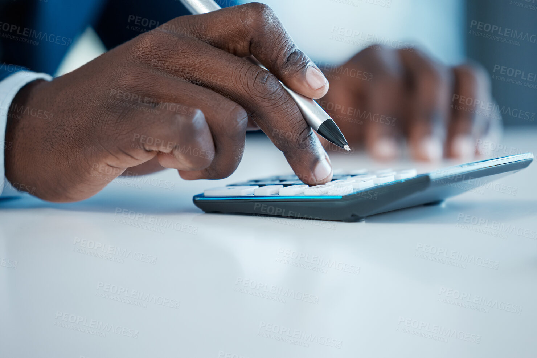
**Question:** The surface at 16,167 is how far from the camera (centimetres)? No need to be exact.
**Answer:** 28 centimeters.

**Question:** How far away does the calculator at pixel 359,191 sit from the point where this was shot (centimetres)? No need to be exact.
**Answer:** 22 centimeters.

**Question:** how far away is the silver pen at pixel 209,4 from the camera in this shot
(in centimetres) No need to be exact.
**Answer:** 29 centimeters.

**Question:** What's the range from the camera to the surface at 150,92 (centimetres)? No need to be exact.
**Answer:** 25 centimeters.

